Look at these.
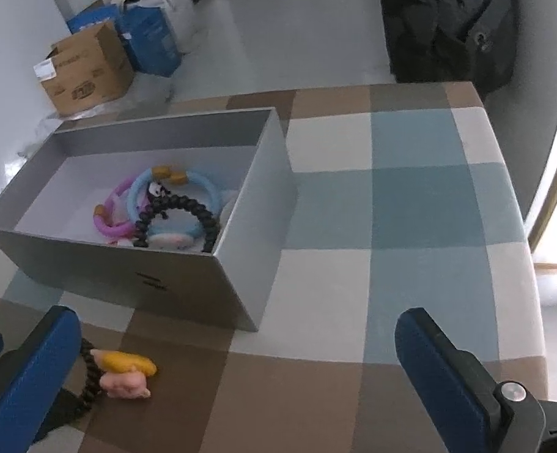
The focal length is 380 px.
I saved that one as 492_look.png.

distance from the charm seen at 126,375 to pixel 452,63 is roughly 43.9 centimeters
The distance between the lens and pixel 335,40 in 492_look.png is 130.0 centimeters.
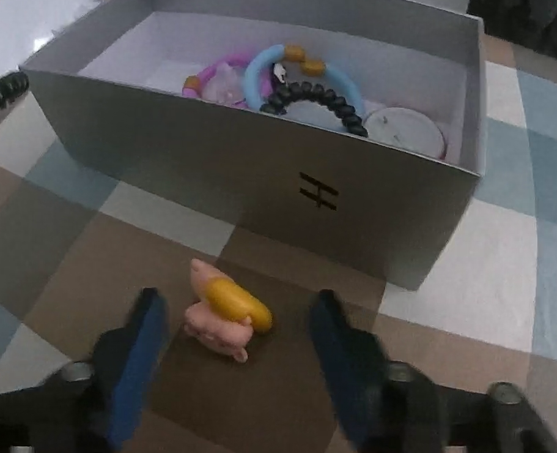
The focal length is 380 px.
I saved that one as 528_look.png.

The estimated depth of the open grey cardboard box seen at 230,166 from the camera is 11.9 centimeters.
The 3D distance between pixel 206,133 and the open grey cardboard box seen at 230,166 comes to 1.4 centimeters.
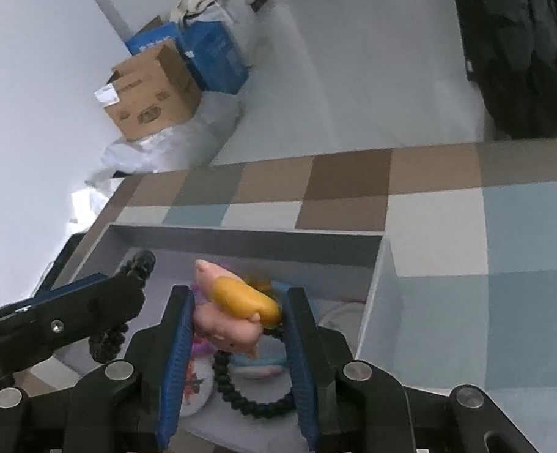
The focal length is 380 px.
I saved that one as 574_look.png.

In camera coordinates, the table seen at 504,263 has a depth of 17.9 centimeters.
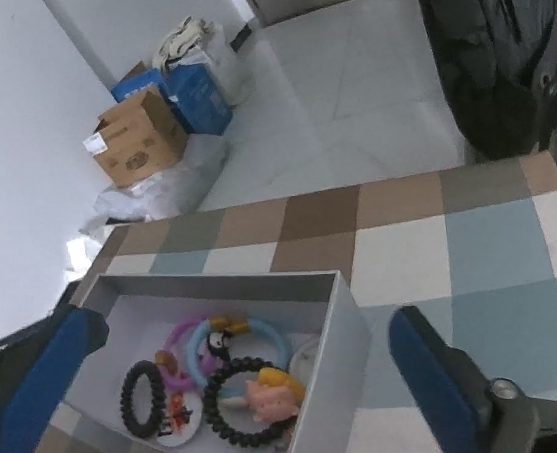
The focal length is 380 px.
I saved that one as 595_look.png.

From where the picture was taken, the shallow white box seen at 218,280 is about 20.2 centimeters away.
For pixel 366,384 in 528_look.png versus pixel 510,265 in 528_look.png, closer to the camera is pixel 366,384 in 528_look.png.
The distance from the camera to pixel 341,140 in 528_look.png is 9.0 centimeters.
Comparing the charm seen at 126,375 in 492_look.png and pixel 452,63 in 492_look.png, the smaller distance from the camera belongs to the charm seen at 126,375 in 492_look.png.
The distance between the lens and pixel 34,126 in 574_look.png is 91.5 centimeters.
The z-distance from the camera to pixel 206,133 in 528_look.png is 11.0 centimeters.
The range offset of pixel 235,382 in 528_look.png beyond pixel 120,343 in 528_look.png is 3.8 centimeters.
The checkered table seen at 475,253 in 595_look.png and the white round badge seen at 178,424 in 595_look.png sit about 20.5 centimeters from each other.
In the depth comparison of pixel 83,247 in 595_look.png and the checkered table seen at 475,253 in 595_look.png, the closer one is the checkered table seen at 475,253 in 595_look.png.
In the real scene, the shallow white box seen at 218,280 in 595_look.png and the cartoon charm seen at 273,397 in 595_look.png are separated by 6.9 centimeters, point to point.
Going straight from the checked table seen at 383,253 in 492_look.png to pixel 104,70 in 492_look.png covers 110.4 centimeters.
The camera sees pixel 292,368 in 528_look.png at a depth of 12.0 centimeters.
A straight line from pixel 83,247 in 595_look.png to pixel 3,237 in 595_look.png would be 25.7 centimeters long.
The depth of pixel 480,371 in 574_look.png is 15.1 centimeters.
